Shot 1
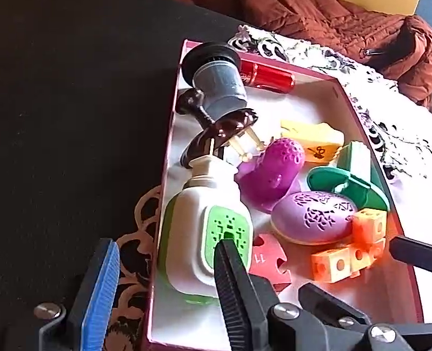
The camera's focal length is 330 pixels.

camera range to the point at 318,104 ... 0.36 m
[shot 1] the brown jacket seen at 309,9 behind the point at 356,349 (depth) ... 0.63 m
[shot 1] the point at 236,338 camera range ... 0.08 m
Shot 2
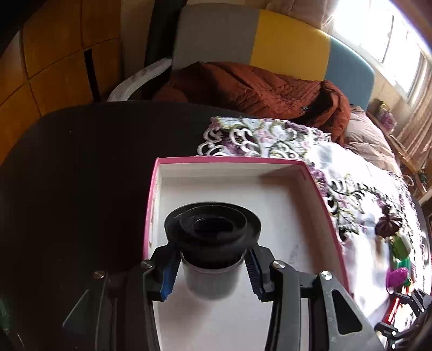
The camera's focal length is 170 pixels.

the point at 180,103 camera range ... 0.30 m
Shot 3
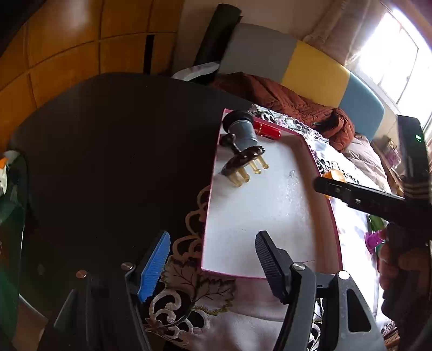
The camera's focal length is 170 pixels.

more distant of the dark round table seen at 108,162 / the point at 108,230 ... the dark round table seen at 108,162
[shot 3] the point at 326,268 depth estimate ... 0.17 m
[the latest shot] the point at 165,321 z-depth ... 0.12 m
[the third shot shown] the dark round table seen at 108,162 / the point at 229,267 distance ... 0.22 m
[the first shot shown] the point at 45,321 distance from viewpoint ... 0.07 m
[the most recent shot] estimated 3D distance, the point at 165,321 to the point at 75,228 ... 0.15 m
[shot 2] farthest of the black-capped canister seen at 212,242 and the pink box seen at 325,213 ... the pink box
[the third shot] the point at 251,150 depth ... 0.19 m
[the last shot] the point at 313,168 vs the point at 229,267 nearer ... the point at 229,267
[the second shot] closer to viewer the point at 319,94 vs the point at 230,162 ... the point at 230,162
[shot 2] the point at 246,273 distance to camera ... 0.14 m
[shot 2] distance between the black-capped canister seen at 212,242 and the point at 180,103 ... 0.31 m
